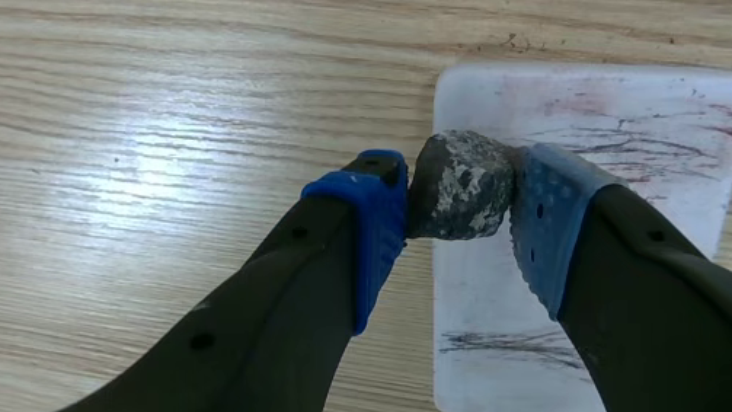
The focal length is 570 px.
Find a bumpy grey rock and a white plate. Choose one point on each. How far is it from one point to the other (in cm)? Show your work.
Bumpy grey rock: at (460, 179), depth ≈ 12.4 cm
White plate: at (505, 313), depth ≈ 13.8 cm
Gap across the image ≈ 3.5 cm
Depth gap = 13.8 - 12.4 = 1.4 cm
Total distance = √(gap across the image² + depth gap²) = √(3.5² + 1.4²) = 3.8 cm
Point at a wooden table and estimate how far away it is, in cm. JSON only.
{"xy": [157, 29], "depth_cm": 13.8}
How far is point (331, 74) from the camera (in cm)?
13.4
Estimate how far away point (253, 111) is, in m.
0.143
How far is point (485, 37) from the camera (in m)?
0.124
